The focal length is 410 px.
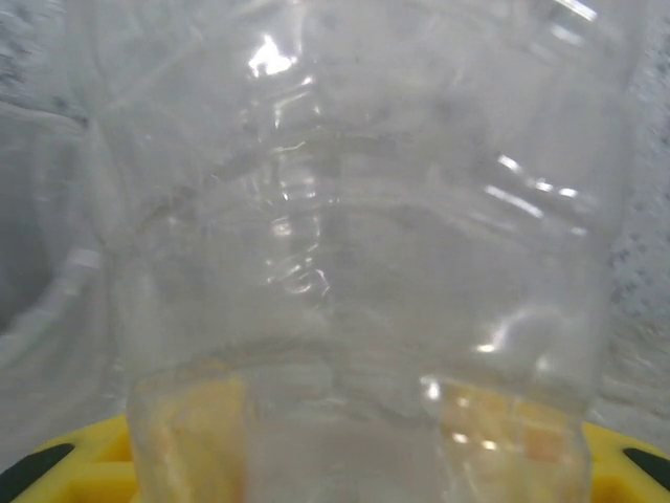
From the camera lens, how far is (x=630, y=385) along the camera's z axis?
521mm

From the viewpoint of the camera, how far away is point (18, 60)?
0.296 meters

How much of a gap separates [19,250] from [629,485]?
0.390m

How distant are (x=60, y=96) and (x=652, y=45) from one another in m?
0.474

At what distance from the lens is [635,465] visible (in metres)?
0.057

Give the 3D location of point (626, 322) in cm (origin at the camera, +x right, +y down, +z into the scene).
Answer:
(42.0, 10.3, 59.6)

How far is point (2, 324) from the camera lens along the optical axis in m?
0.339

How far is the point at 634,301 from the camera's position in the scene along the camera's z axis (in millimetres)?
604

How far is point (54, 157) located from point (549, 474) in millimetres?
318

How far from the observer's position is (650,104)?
1.205 ft

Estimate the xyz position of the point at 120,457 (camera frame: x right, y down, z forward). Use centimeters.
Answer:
(-3.4, 3.2, 6.2)

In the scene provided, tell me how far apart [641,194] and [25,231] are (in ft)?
1.926

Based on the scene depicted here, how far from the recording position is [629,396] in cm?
50.9

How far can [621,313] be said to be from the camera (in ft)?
1.994

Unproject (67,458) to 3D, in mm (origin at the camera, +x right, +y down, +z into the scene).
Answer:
(-40, 30, 59)

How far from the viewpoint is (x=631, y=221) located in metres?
0.478
